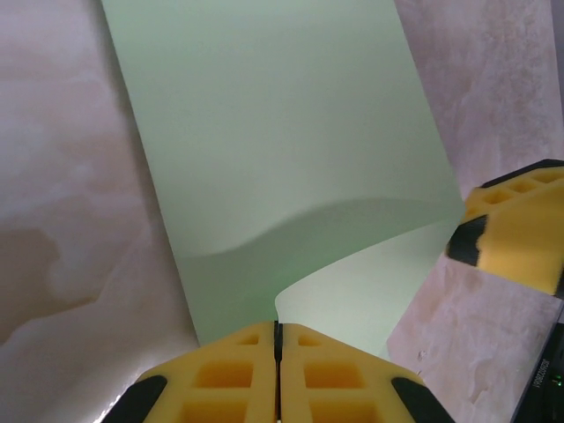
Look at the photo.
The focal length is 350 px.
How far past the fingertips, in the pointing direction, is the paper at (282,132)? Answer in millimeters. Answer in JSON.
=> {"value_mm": 55}
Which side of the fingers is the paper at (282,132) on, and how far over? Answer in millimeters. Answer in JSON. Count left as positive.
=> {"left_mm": -1}
